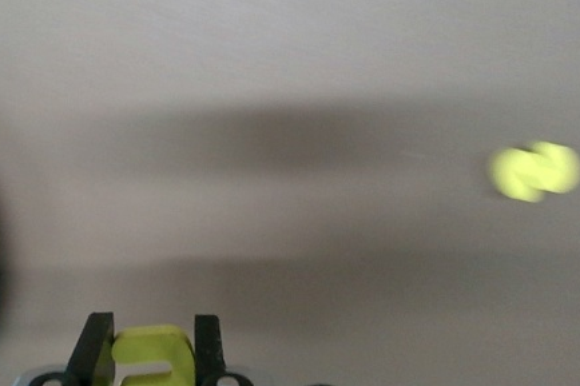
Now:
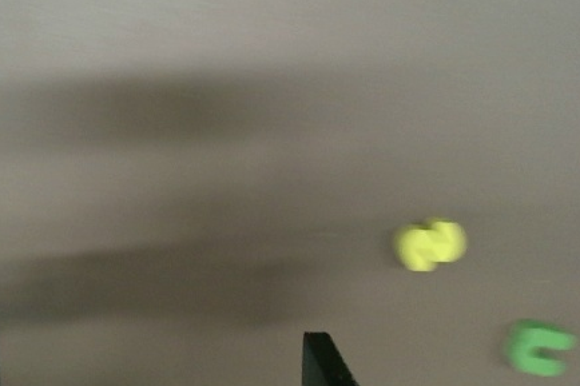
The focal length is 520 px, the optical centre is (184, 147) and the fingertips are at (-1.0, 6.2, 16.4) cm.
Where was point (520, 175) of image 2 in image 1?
out of view
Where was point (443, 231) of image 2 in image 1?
[550, 154]
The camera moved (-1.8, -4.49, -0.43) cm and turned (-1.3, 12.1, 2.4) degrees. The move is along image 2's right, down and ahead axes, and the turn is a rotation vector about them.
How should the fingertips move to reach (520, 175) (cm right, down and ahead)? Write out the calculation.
Same point in image 1: out of view, so can't triangulate
Depth by eye ~ 23.2 cm
Right of the camera ~ 15.2 cm
Down from the camera ~ 1.3 cm
Offset = (right, down, depth) - fingertips = (15.2, 1.3, 23.2) - (-1.0, 6.2, 16.4) = (16.2, -4.9, 6.8) cm
If I closed now, would that point be between the fingertips? no
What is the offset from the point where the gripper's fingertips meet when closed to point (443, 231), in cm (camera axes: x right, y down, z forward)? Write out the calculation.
Same point in image 1: (550, 154)
Lens distortion: small
Without the rotation = (550, 154) rotated by (1.3, -12.1, -2.4) degrees = (405, 131)
Shift in y = 131 - 231 = -100 px
Pixels from centre = 131 - 147 = -16 px
Depth = (focal length * move down - pixels from centre * move ahead) / shift = (520 * (-4.49) - (-16) * (-0.43)) / (-100) = (-2334.8 - 6.88) / (-100) = -2341.68 / (-100) = 23.4 cm
Right of the camera = (x - centre x) * depth / focal length = (443 - 184) * 23.4 / 520 = 11.7 cm
Down from the camera = (y - centre y) * depth / focal length = (231 - 147) * 23.4 / 520 = 3.8 cm
Offset = (right, down, depth) - fingertips = (11.7, 3.8, 23.4) - (-1.0, 6.2, 16.4) = (12.7, -2.4, 7.0) cm
If I closed now, would that point be between the fingertips? no
